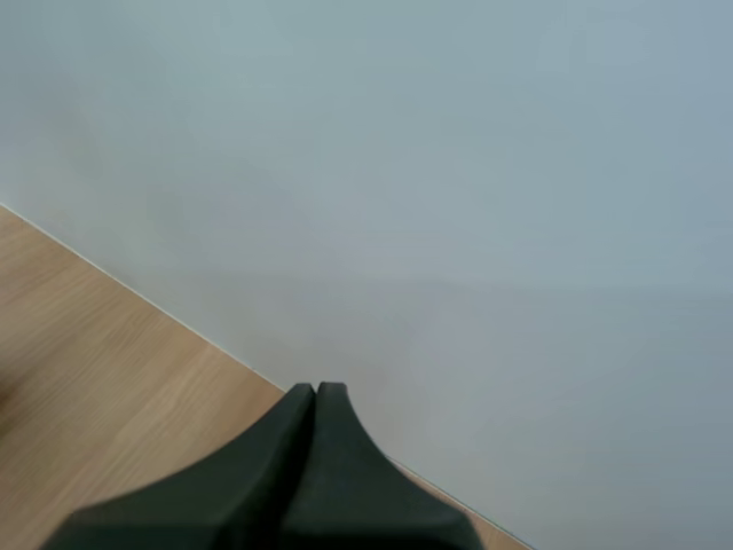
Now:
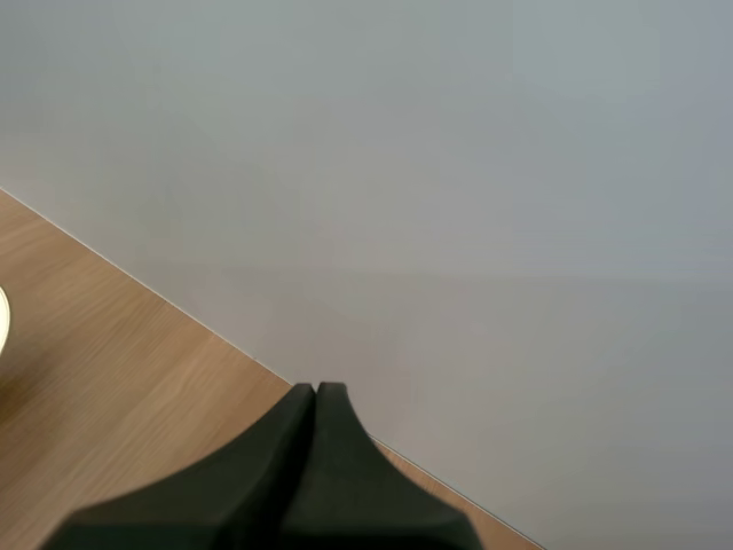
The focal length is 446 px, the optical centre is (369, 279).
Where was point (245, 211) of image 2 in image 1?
[236, 217]
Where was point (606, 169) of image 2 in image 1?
[634, 165]
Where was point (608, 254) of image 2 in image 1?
[635, 262]
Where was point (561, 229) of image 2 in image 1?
[582, 234]
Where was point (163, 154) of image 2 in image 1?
[147, 157]
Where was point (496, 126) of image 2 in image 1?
[507, 119]
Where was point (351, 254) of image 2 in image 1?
[349, 262]
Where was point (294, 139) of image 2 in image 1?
[284, 138]
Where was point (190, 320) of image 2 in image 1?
[185, 330]
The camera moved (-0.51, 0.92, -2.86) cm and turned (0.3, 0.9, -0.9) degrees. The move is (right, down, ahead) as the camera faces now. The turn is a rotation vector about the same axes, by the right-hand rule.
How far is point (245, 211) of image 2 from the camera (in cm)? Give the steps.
Match in image 1: (236, 217)
Lens distortion: small
Corrected for the turn = (236, 217) rotated by (-0.3, -0.9, 0.9) degrees = (229, 217)
Shift in x = 229 − 245 = -16 px
Pixels from centre = 229 − 369 = -140 px
Depth = (focal length × move right − pixels from centre × move ahead) ÷ shift = (446 × (-0.51) − (-140) × (-2.86)) ÷ (-16) = (-227.46 − 400.4) ÷ (-16) = -627.86 ÷ (-16) = 39.2 cm
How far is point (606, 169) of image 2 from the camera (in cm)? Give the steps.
Match in image 1: (634, 165)
Lens distortion: small
Corrected for the turn = (634, 165) rotated by (-0.3, -0.9, 0.9) degrees = (626, 173)
Shift in x = 626 − 606 = 20 px
Pixels from centre = 626 − 369 = 257 px
Depth = (focal length × move right − pixels from centre × move ahead) ÷ shift = (446 × (-0.51) − 257 × (-2.86)) ÷ 20 = (-227.46 − (-735.02)) ÷ 20 = 507.56 ÷ 20 = 25.4 cm
